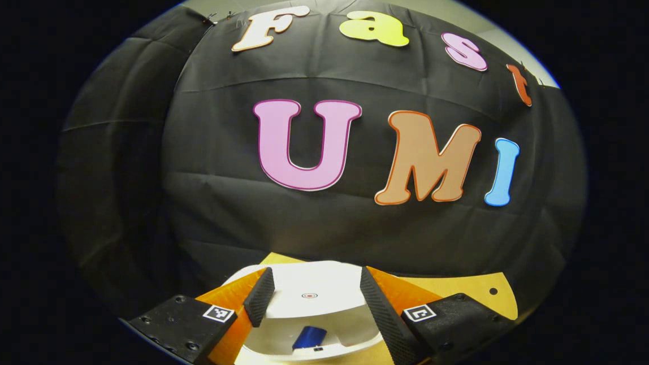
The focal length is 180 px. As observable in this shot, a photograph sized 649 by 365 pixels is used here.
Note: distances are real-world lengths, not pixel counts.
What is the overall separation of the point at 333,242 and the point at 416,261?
0.332 meters

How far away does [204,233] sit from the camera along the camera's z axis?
1.975 ft

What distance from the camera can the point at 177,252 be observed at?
0.581 m

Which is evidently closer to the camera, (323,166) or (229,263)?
(323,166)

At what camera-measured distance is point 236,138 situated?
1.668ft

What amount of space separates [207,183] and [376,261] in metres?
0.694

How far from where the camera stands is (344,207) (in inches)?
20.78

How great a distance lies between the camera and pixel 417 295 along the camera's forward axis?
7.8 centimetres

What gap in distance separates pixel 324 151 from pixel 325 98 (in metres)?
0.172

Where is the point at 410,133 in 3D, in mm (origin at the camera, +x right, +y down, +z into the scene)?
(215, -140, 393)

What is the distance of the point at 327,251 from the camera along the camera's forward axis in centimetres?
60.8

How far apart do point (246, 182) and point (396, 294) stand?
1.816 ft

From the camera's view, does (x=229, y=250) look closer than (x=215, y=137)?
No

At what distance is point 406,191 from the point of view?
473mm

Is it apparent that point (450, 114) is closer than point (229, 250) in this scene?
Yes

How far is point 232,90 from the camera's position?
46.6 centimetres

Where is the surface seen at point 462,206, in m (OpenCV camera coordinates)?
(0.459, 0.086, 0.457)
